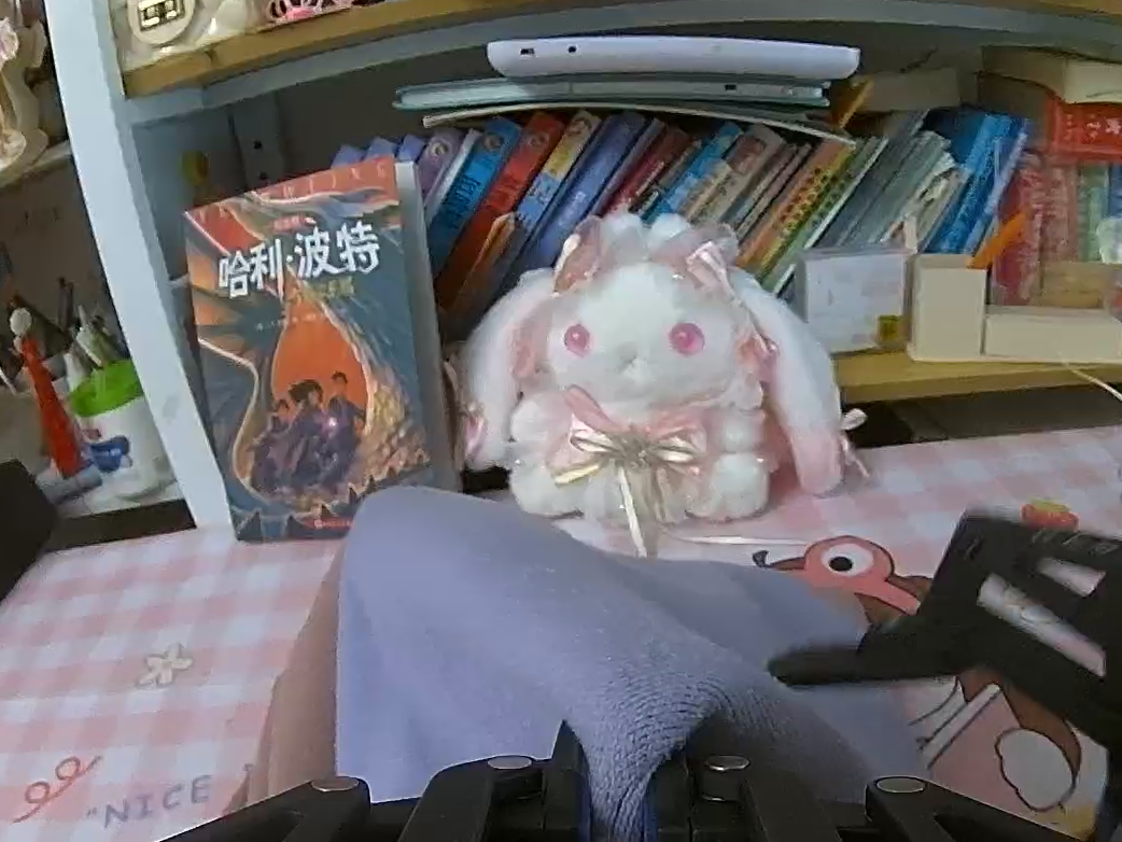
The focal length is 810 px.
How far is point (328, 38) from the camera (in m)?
0.390
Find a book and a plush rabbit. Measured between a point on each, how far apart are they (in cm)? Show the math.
Book: at (309, 277), depth ≈ 43.9 cm
Plush rabbit: at (637, 383), depth ≈ 43.4 cm
Gap in the image plane ≈ 20.8 cm
Depth gap = 43.9 − 43.4 = 0.5 cm
Straight-line distance = √(gap in the image plane² + depth gap²) = √(20.8² + 0.5²) = 20.8 cm
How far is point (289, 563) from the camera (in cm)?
49.0
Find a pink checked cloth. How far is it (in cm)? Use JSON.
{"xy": [166, 671], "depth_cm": 40.9}
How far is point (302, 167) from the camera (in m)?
0.654
